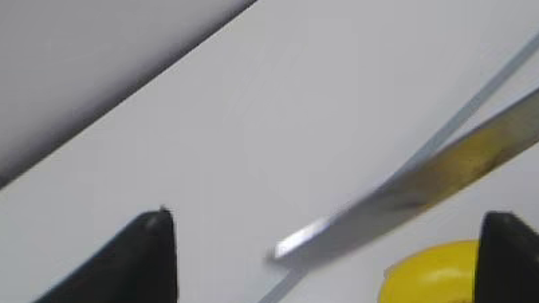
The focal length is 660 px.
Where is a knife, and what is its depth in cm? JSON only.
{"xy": [524, 124], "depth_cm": 42.2}
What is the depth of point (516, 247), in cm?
10.2
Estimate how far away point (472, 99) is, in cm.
43.9
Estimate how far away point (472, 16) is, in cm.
47.7
